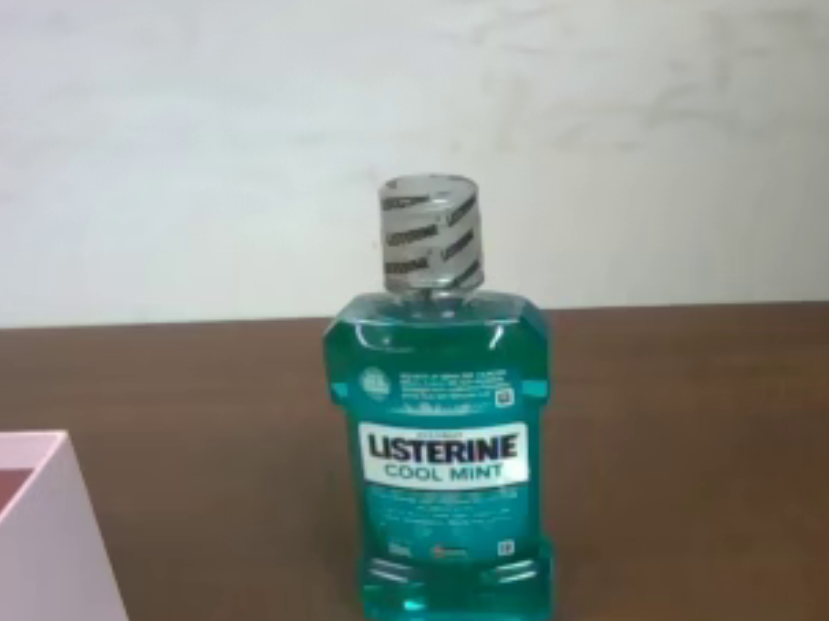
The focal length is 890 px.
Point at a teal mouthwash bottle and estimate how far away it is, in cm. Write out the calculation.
Position in the image: (439, 343)
Endpoints: (344, 407), (543, 404)
Size in pixels = √((543 − 344)² + (407 − 404)²) = 199 px
Actual size ≈ 6.7 cm
Depth = focal length × actual size / size in pixels = 890 × 6.7 / 199 = 30.0 cm
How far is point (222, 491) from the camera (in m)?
0.435
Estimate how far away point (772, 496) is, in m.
0.427
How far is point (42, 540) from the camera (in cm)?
28.8
